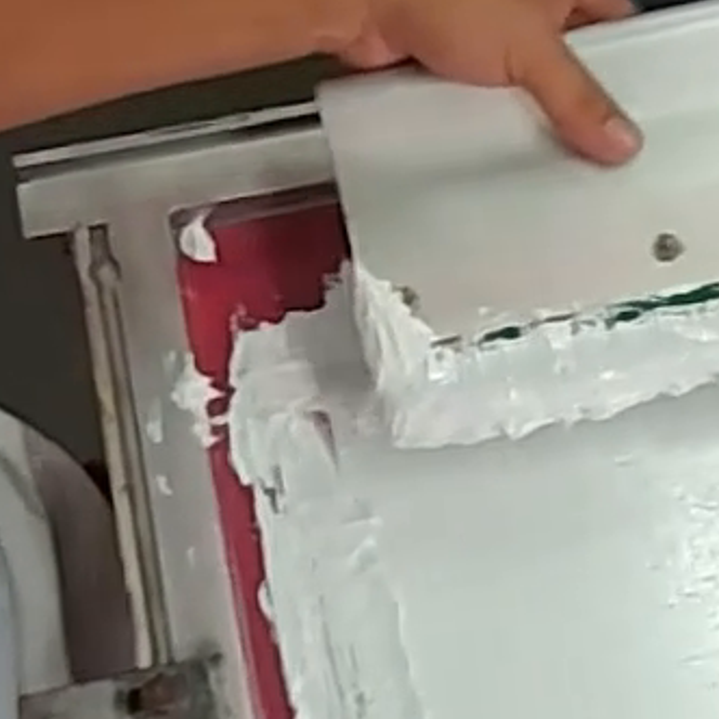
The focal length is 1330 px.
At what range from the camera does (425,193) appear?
49.3cm

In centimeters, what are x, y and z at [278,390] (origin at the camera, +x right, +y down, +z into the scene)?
(-3.3, 1.3, 56.4)

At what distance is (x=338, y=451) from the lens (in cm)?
55.8

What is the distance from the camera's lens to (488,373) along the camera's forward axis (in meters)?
0.505

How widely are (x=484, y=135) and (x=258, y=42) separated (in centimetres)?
8.9

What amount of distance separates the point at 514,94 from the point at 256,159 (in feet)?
0.440

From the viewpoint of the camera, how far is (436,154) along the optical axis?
0.491m

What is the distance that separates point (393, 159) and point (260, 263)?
0.110m

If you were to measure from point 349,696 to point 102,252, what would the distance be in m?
0.206

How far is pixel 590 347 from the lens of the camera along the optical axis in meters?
0.502

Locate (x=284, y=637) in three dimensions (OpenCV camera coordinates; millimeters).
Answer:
(-29, 110, 538)

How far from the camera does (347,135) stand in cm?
49.0

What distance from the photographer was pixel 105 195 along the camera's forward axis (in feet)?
1.853

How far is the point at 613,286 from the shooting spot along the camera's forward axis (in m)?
0.498

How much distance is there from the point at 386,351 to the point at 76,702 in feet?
0.563

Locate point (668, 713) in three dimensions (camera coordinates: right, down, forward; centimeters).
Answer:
(12.3, 14.0, 52.7)

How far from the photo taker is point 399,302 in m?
0.500
